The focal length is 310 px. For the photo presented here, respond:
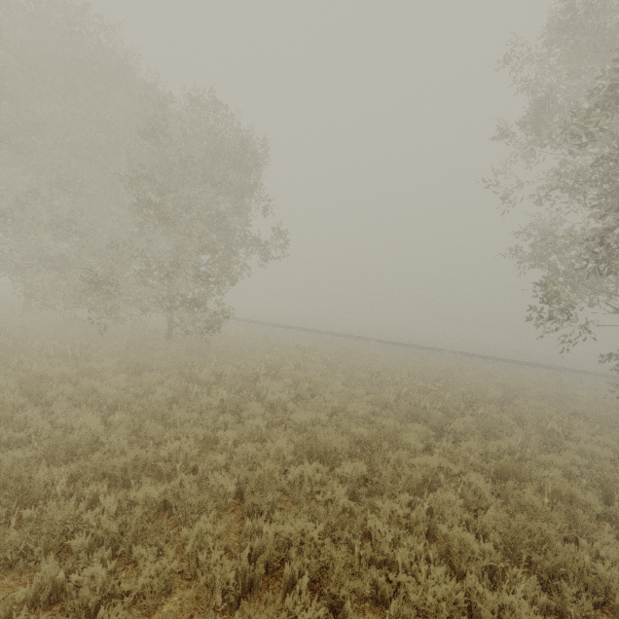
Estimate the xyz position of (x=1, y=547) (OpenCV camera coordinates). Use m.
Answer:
(-3.35, 2.59, 3.39)

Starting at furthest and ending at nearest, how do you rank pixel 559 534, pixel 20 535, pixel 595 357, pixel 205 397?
1. pixel 595 357
2. pixel 205 397
3. pixel 559 534
4. pixel 20 535

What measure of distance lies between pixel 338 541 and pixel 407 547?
1012mm

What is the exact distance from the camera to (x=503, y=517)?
17.8 ft

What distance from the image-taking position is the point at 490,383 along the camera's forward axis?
18.8 metres

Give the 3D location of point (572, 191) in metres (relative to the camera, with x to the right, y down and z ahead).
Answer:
(9.50, -4.25, 11.22)

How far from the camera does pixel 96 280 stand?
12.7 m

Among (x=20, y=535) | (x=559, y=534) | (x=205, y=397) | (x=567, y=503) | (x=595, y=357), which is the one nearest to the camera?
(x=20, y=535)

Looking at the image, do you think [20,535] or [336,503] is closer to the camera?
[20,535]

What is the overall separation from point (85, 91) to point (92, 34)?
8.89 ft

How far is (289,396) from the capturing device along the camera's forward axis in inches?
373

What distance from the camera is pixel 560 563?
4.30 metres

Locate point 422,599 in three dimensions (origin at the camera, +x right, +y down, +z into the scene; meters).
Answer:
(1.26, 3.22, 3.46)

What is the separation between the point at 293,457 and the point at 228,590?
2.97 m

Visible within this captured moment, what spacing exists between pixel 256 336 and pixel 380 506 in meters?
19.3

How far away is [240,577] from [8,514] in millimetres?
3319

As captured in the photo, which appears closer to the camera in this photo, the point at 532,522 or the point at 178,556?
the point at 178,556

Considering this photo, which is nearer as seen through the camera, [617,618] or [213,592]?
[213,592]

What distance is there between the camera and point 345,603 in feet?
11.6

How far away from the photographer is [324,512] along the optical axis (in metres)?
4.42

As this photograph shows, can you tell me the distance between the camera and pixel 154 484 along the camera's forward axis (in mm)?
4932

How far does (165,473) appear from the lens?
5.46m

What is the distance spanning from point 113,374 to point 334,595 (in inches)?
361
